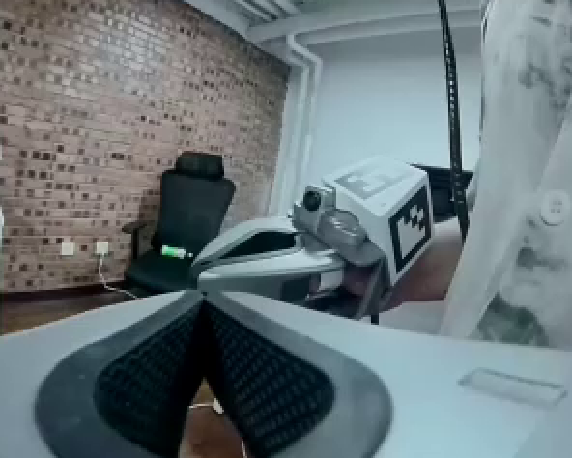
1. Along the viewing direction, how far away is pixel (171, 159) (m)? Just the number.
2.07
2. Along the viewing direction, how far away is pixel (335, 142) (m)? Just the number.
2.74
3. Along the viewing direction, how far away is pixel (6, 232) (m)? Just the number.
1.22
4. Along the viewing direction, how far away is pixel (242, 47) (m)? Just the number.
2.37
